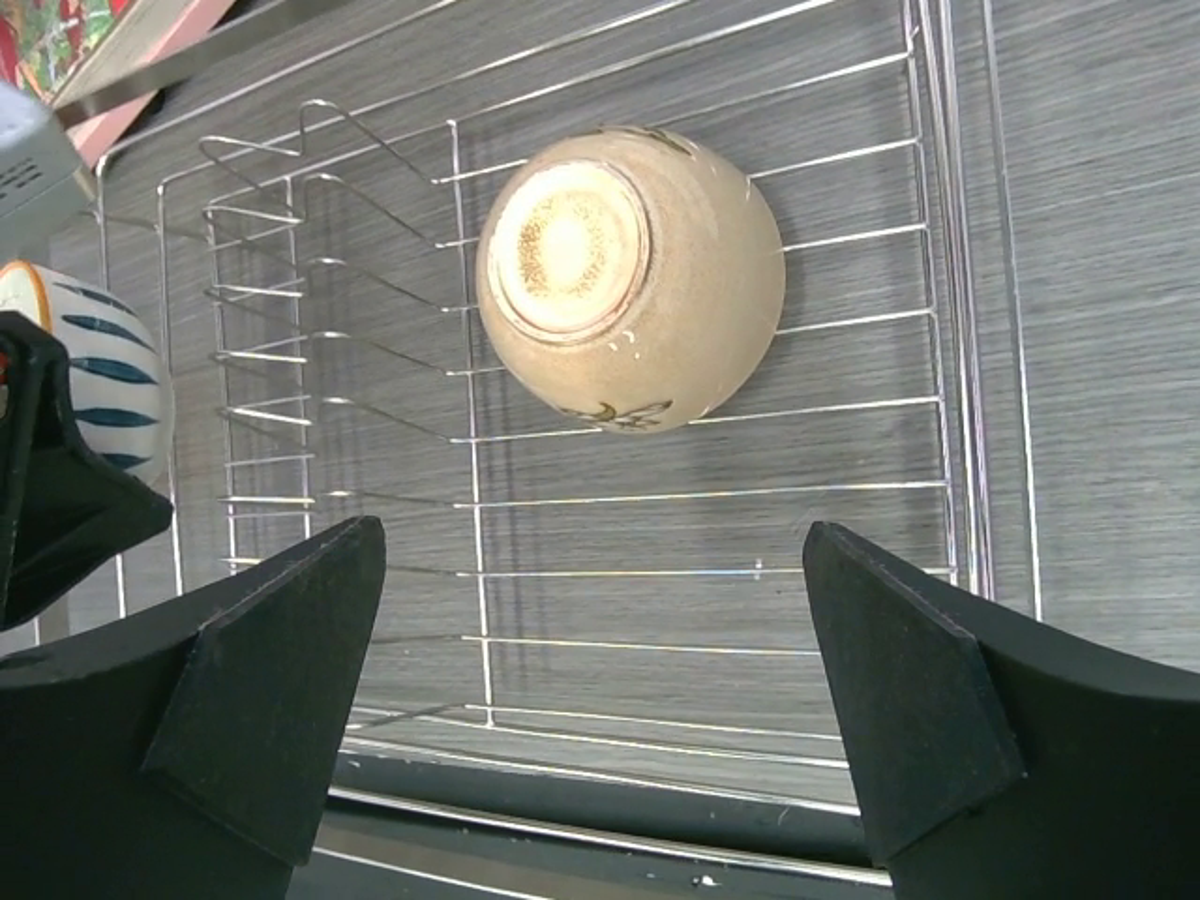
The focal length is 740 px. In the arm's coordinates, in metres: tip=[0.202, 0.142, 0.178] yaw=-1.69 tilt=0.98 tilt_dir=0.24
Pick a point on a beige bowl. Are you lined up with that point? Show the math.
Beige bowl: pixel (630, 263)
Spot straight below the gripper: (785, 499)
Offset right in the image ≈ -0.025 m
Offset up in the image ≈ 0.076 m
Image right, in the arm's axes = (cos(yaw), sin(yaw)) = (cos(-1.69), sin(-1.69)) = (-0.119, -0.993)
Image up, in the arm's axes = (-sin(yaw), cos(yaw)) = (0.993, -0.119)
Move = offset right × image right + offset up × image up = -0.025 × (-0.119, -0.993) + 0.076 × (0.993, -0.119) = (0.078, 0.016) m
New position = tip + move = (0.202, 0.142) + (0.078, 0.016) = (0.280, 0.158) m
Distance to move = √(0.078² + 0.016²) = 0.080 m
Lined up (within 0.02 m)? 0.080 ≥ 0.02, so no
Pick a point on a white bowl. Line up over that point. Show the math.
White bowl: pixel (122, 398)
Spot straight below the gripper: (785, 499)
Offset right in the image ≈ -0.199 m
Offset up in the image ≈ 0.036 m
Image right, in the arm's axes = (cos(yaw), sin(yaw)) = (cos(-1.69), sin(-1.69)) = (-0.119, -0.993)
Image up, in the arm's axes = (-sin(yaw), cos(yaw)) = (0.993, -0.119)
Move = offset right × image right + offset up × image up = -0.199 × (-0.119, -0.993) + 0.036 × (0.993, -0.119) = (0.059, 0.193) m
New position = tip + move = (0.202, 0.142) + (0.059, 0.193) = (0.261, 0.335) m
Distance to move = √(0.059² + 0.193²) = 0.202 m
Lined up already (within 0.02 m)? 0.202 ≥ 0.02, so no
